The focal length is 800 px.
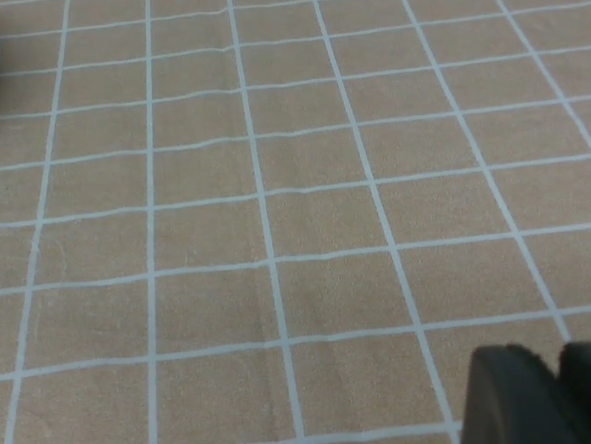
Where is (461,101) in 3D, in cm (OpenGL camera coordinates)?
(7.8, 5.7, -38.7)

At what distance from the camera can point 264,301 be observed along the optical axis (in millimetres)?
301

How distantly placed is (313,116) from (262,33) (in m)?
0.080

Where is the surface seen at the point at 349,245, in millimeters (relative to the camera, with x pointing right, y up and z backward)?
(21, -9, -322)

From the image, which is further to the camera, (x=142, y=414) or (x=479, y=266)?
(x=479, y=266)

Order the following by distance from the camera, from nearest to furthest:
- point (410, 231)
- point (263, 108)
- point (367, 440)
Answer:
point (367, 440)
point (410, 231)
point (263, 108)

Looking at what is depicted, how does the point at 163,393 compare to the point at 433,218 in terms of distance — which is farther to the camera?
the point at 433,218

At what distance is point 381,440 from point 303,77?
8.01 inches

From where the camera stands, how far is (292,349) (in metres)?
0.286

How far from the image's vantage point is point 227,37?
17.07 inches

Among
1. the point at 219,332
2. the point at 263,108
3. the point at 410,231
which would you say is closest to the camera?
the point at 219,332

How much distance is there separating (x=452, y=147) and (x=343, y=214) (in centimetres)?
6.5

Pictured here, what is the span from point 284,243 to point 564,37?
0.653 feet

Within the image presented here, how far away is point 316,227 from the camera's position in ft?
1.080

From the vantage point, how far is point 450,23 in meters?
0.435

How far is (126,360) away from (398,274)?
0.107m

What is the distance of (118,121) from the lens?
0.384 metres

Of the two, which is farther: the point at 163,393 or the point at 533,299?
the point at 533,299

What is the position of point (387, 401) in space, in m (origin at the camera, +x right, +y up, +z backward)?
(0.030, -0.059, -0.270)

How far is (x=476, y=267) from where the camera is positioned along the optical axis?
1.025 feet

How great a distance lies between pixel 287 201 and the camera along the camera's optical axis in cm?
34.1

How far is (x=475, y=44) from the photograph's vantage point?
16.55 inches

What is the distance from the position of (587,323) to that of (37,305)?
0.201 metres
